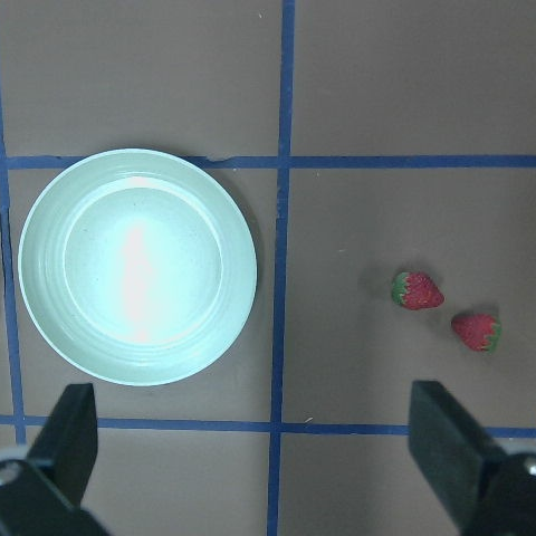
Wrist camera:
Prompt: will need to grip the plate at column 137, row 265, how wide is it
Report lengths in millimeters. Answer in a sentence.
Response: The estimated width of the plate at column 137, row 265 is 195 millimeters.

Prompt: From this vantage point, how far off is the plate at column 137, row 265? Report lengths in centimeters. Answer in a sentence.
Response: The plate at column 137, row 265 is at a depth of 44.2 centimeters.

